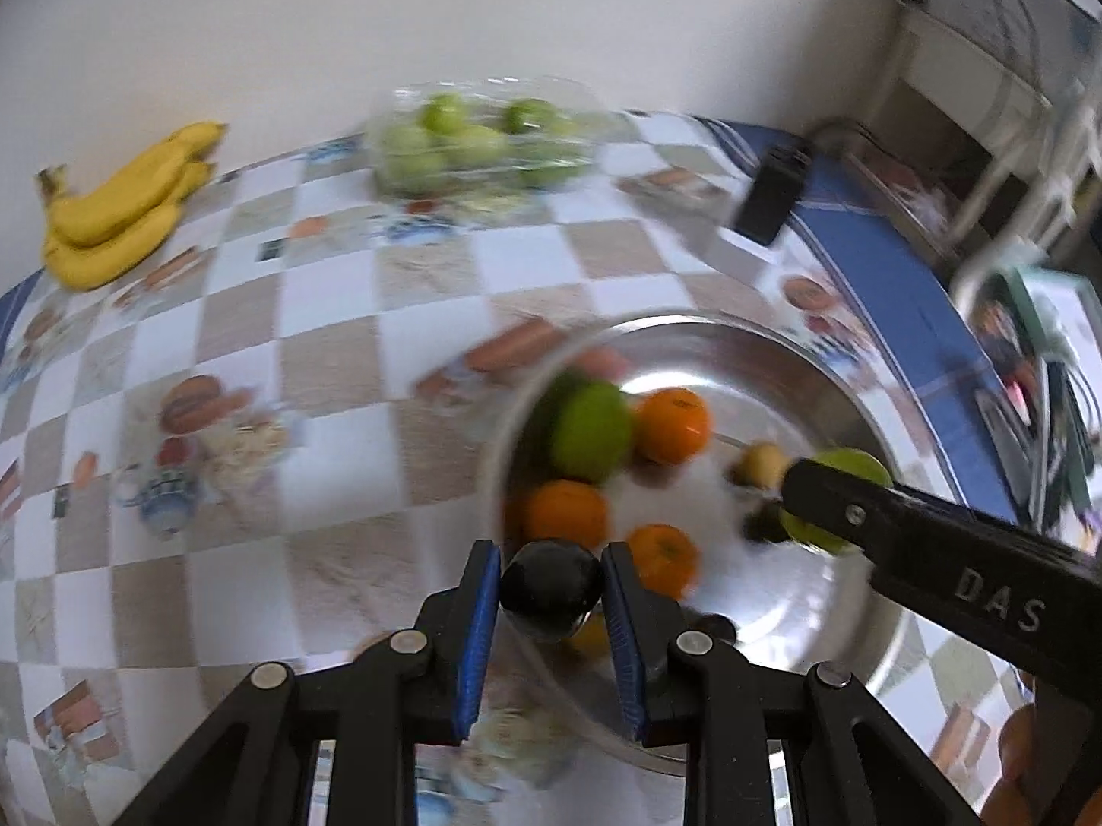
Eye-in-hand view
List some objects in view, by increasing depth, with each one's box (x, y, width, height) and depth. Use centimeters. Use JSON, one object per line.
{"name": "orange fruit", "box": [626, 524, 74, 76], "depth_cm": 18.1}
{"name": "orange fruit", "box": [524, 479, 84, 71], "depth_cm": 19.0}
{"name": "metal bowl", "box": [479, 312, 426, 462], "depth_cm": 20.6}
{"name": "green apple", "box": [549, 381, 83, 103], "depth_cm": 20.6}
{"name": "orange fruit", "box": [635, 388, 77, 77], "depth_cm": 21.2}
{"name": "black power adapter", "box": [729, 142, 84, 105], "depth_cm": 23.8}
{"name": "yellow banana", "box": [167, 122, 60, 37], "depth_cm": 26.8}
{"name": "green apple", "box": [448, 124, 61, 45], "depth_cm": 27.8}
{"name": "clear plastic container", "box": [366, 77, 237, 121], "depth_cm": 28.2}
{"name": "green apple", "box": [381, 122, 55, 35], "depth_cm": 28.5}
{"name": "green apple", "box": [383, 150, 63, 46], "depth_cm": 29.1}
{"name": "yellow banana", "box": [161, 161, 53, 43], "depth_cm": 29.4}
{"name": "green apple", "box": [515, 137, 74, 51], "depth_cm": 30.1}
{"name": "green apple", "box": [419, 92, 49, 43], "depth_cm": 31.8}
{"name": "green apple", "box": [503, 98, 61, 36], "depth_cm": 33.4}

